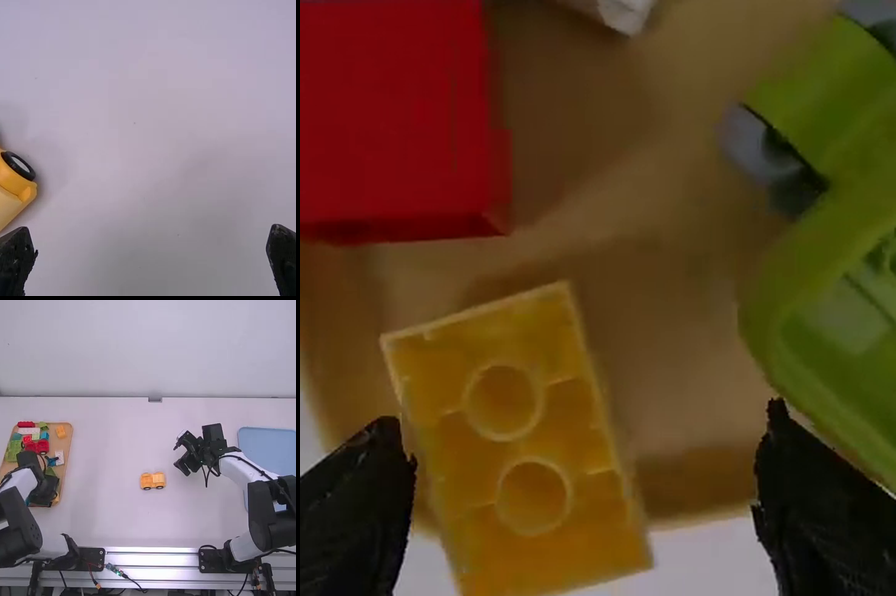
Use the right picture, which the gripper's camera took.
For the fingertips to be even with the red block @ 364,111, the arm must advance 0.2 inches.
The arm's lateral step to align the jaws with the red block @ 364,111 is 1.1 inches left.
